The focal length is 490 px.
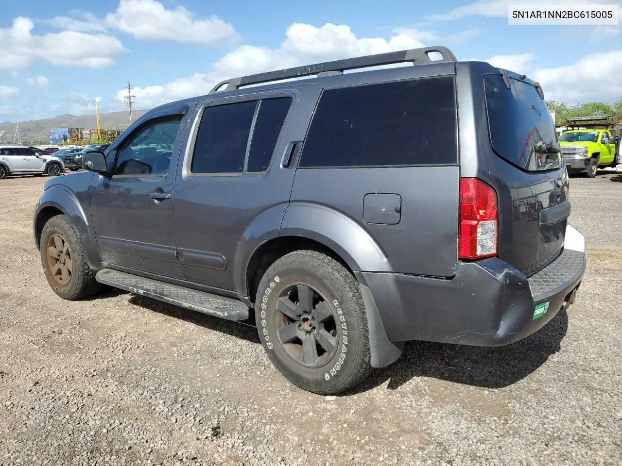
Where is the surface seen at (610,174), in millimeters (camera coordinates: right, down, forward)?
(13067, -2575, 21234)

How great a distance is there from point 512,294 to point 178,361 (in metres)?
2.30

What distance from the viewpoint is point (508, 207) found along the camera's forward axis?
2.48 m

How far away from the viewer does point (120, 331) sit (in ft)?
13.4

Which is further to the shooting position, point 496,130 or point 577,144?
point 577,144

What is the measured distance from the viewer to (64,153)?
37906mm

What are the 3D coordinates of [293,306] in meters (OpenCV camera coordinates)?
(-0.11, 0.45, 3.01)

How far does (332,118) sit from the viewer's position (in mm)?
2969

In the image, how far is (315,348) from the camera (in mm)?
2955

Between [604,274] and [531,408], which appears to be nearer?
[531,408]

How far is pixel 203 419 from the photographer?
2.75 m

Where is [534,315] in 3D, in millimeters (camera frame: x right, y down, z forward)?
(1161, 431, 2531)

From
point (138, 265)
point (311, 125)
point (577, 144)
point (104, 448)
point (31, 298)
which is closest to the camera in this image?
point (104, 448)

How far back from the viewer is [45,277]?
557 centimetres

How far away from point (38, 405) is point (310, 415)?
1638mm

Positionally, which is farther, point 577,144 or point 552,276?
point 577,144

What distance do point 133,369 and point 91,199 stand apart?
179 centimetres

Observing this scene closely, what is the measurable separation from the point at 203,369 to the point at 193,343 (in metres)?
0.48

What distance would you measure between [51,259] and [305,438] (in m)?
3.63

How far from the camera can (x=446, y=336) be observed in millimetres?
2559

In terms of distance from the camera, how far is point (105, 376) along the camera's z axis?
3.27m

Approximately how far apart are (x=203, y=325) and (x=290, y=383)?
1.30 metres

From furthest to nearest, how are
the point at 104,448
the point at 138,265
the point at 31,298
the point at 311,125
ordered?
the point at 31,298
the point at 138,265
the point at 311,125
the point at 104,448
